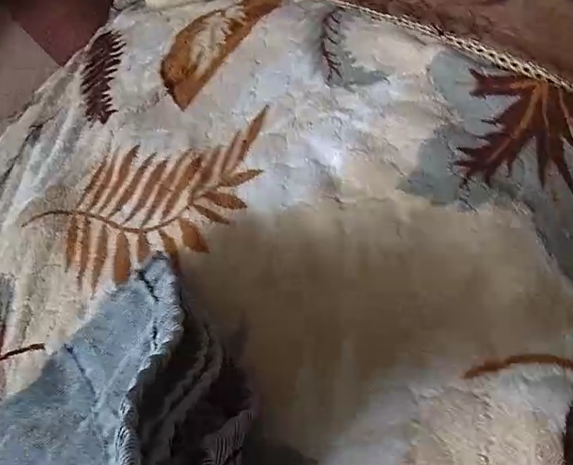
**Question:** Determine whether the bunched hem is located at a distance greater than 4 in from the camera.
**Answer:** yes

**Question:** Give a pixel on the blanket, and its distance along the optical axis in inches.
**Answer:** (431,297), 7.1 in

